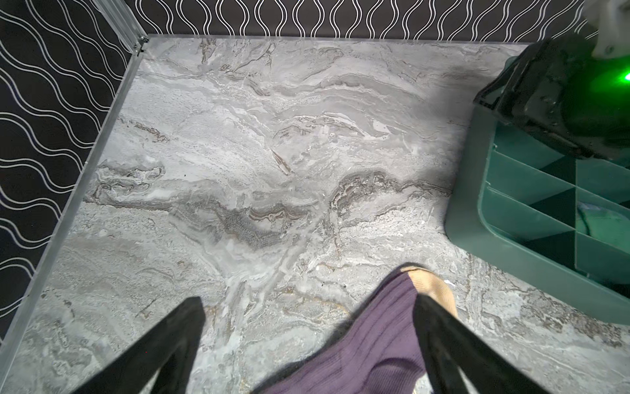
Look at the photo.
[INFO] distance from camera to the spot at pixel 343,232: 32.0 cm
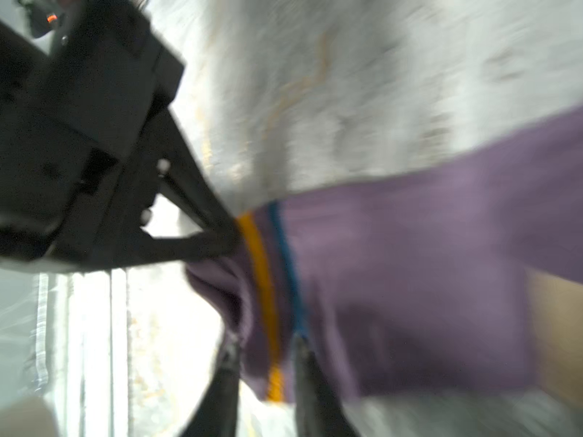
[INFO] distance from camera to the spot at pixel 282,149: 15.9 cm
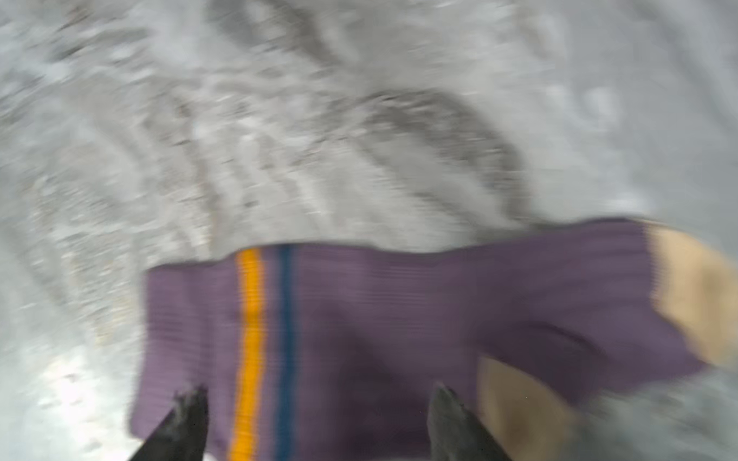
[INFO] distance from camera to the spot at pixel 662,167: 28.3 cm
